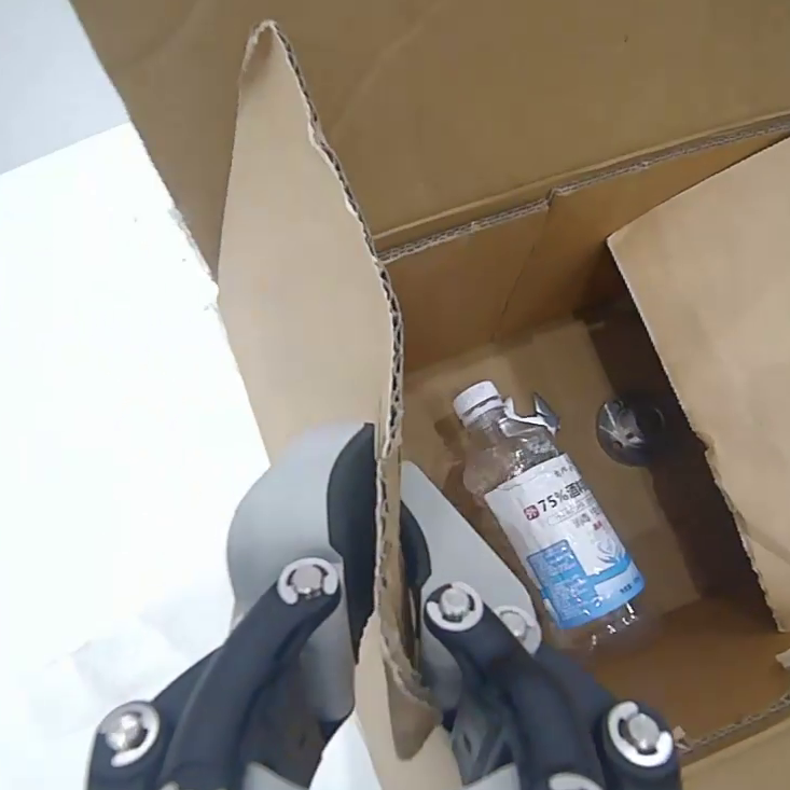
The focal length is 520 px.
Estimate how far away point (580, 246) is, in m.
0.28
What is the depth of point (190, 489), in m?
0.36
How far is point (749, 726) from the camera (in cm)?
18.3
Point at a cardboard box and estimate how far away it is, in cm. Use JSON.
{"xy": [585, 182], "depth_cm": 22.9}
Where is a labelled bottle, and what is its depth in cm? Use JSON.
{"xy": [585, 578], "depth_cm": 28.9}
